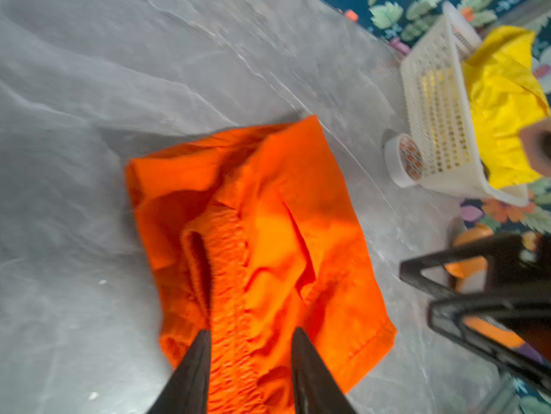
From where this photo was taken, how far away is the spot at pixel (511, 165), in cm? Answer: 50.4cm
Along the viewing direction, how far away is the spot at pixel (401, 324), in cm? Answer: 38.5cm
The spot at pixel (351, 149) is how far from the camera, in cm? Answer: 39.3cm
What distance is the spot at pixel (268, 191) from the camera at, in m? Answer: 0.224m
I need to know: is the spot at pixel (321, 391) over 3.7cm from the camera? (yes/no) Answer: yes
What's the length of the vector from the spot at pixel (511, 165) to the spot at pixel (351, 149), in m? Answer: 0.356m
